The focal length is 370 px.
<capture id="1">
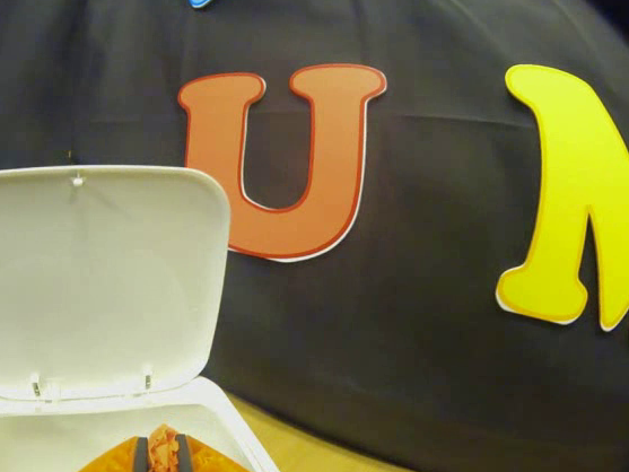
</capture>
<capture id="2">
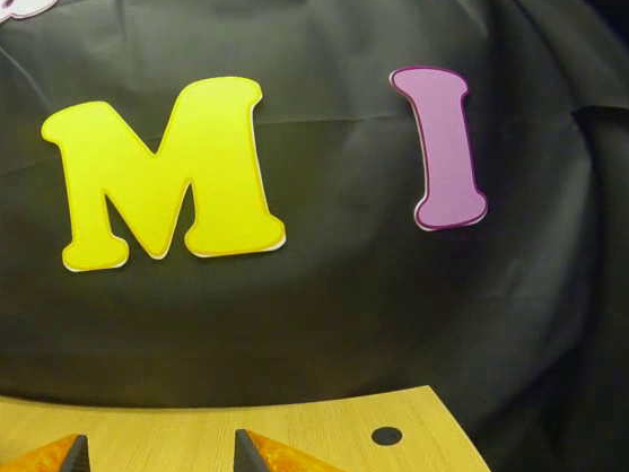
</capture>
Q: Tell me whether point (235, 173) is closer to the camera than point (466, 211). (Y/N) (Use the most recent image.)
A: Y
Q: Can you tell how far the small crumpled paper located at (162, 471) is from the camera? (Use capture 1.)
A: about 8.7 cm
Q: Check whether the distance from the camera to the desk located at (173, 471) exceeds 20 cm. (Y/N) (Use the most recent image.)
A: Y
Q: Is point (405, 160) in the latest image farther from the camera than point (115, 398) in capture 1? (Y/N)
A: Y
